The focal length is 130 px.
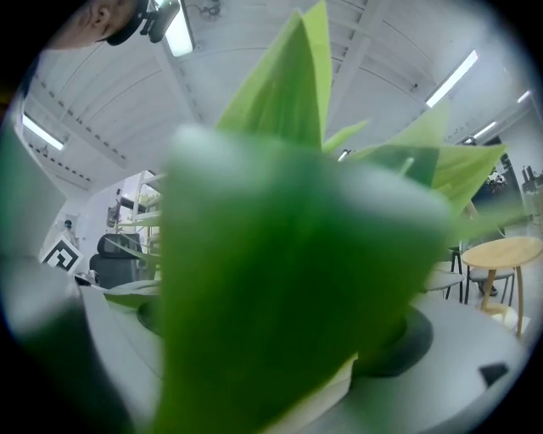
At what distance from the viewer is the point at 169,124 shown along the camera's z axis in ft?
4.558

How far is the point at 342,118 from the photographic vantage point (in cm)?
177.3

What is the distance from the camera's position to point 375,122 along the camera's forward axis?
68.91 inches
